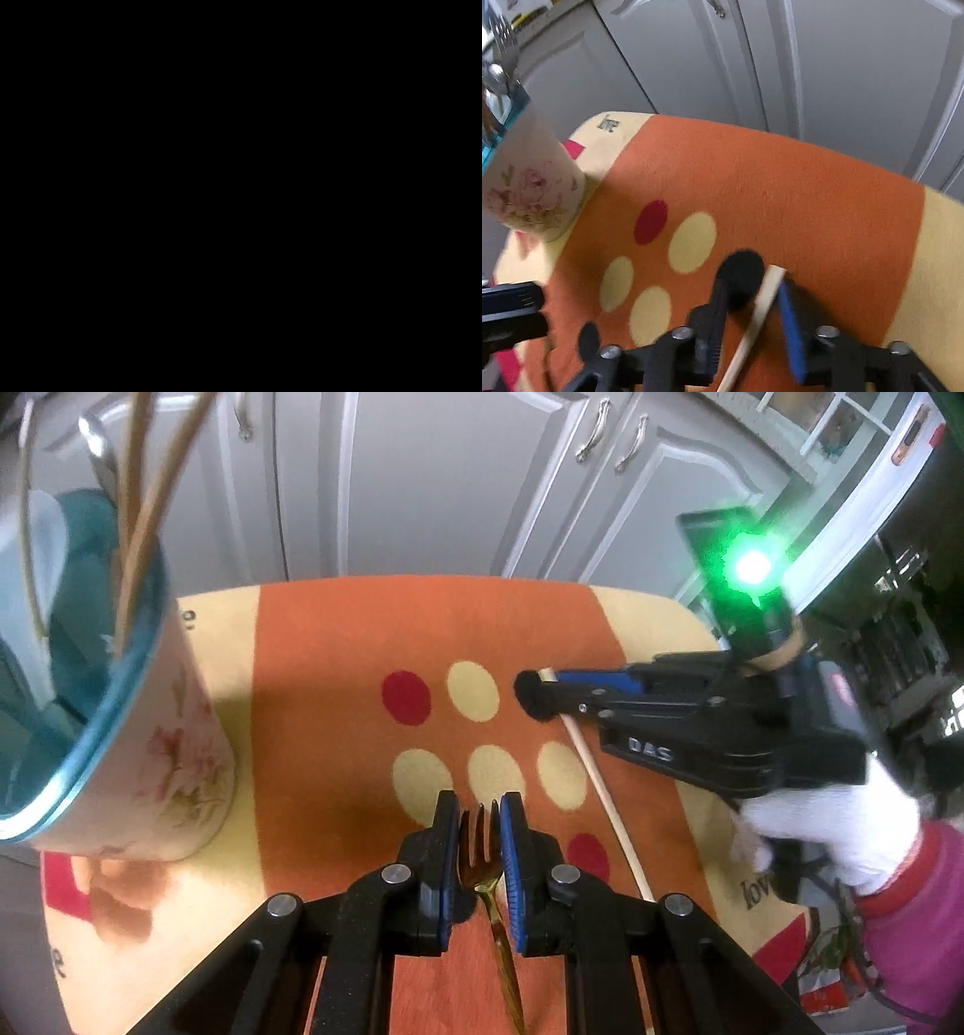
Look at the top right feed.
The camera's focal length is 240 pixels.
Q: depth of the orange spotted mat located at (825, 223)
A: About 0.135 meters
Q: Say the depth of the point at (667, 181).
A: About 0.193 meters
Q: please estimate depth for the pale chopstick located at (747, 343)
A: About 0.110 meters
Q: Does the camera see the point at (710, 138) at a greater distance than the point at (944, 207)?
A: Yep
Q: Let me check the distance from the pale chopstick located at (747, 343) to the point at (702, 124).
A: About 0.185 meters
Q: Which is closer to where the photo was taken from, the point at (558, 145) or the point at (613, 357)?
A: The point at (613, 357)
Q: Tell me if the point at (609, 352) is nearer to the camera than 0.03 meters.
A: Nope
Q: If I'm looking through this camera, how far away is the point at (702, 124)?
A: About 0.219 meters
